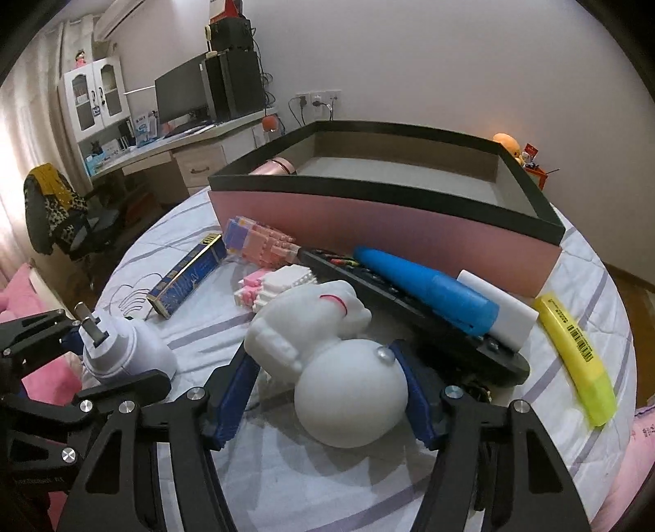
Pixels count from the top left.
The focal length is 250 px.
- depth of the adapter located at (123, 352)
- About 8.9 centimeters.
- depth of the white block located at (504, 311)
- About 9.7 centimeters.
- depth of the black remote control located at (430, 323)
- About 10.4 centimeters.
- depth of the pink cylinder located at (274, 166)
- About 22.0 centimeters.
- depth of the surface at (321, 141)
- About 34.6 centimeters.
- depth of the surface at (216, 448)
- About 6.1 centimeters.
